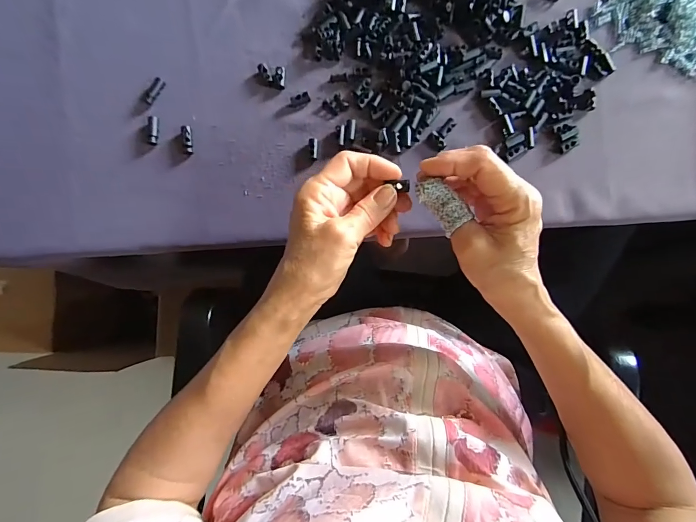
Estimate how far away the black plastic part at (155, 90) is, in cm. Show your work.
Opposite edges: (162, 79), (144, 103)
Physical size ~ 2.7 cm
Apparent size = sqrt((162 - 144)**2 + (103 - 79)**2) = 30 px
Focal length ~ 370 px
Distance = focal length * physical size / apparent size = 370 * 2.7 / 30 = 33.3 cm
